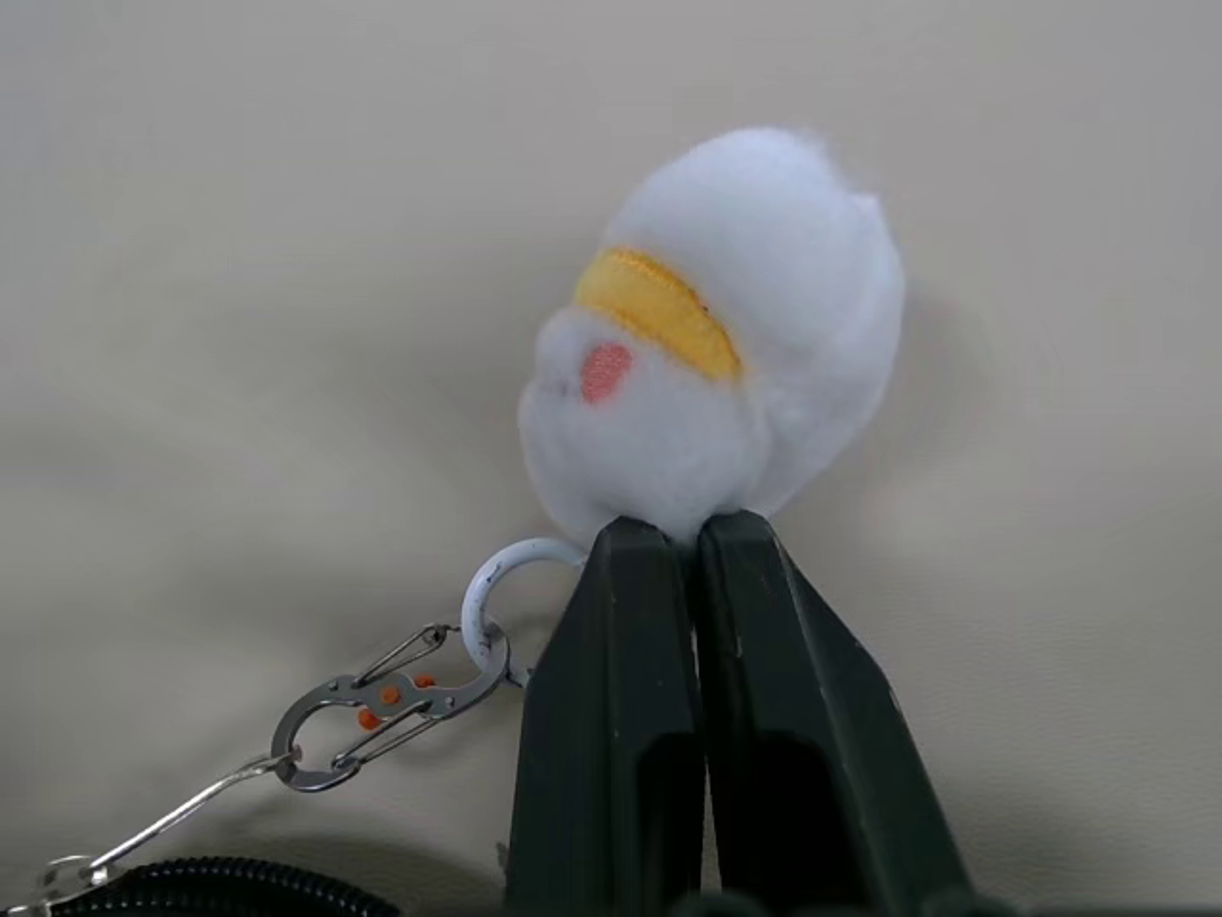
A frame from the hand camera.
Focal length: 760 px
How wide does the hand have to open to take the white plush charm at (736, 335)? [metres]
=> 0.040 metres
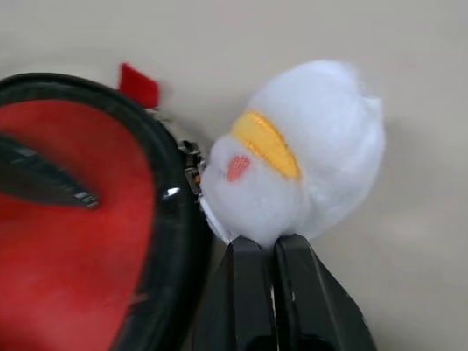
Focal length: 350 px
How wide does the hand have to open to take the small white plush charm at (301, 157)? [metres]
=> 0.057 metres
